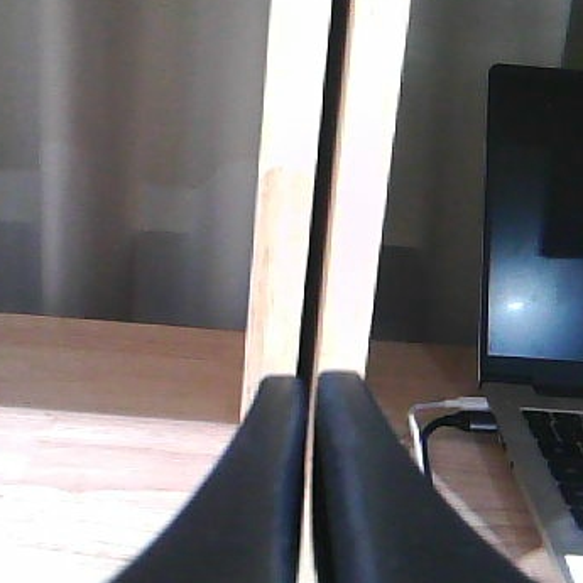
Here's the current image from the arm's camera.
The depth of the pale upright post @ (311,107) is 266 millimeters.
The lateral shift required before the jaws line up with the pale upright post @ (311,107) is 3 millimeters right.
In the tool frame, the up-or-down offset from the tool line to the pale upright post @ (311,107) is 8 millimeters up.
